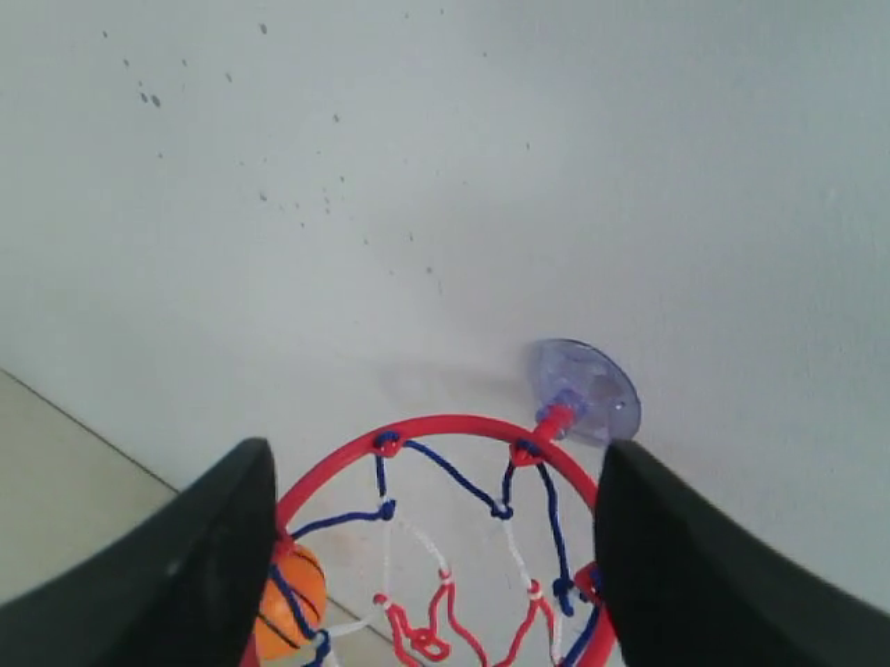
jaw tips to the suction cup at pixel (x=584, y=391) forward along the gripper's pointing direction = 0.10 meters
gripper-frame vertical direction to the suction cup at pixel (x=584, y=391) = down
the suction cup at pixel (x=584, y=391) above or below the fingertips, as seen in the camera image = above
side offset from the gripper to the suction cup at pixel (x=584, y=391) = 0.05 meters to the right
